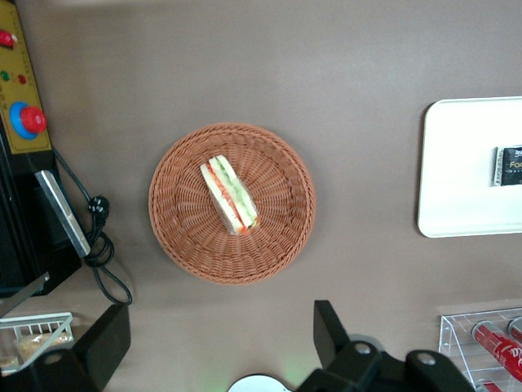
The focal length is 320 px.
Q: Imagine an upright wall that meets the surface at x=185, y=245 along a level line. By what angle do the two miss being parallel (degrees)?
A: 38
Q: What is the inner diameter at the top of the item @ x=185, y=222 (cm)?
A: 27.5
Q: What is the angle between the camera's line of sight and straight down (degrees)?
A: 13
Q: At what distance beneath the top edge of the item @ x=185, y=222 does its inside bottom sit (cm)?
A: 4.4
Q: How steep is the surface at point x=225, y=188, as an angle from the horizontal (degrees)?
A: 41
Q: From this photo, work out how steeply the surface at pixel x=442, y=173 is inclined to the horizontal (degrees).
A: 0
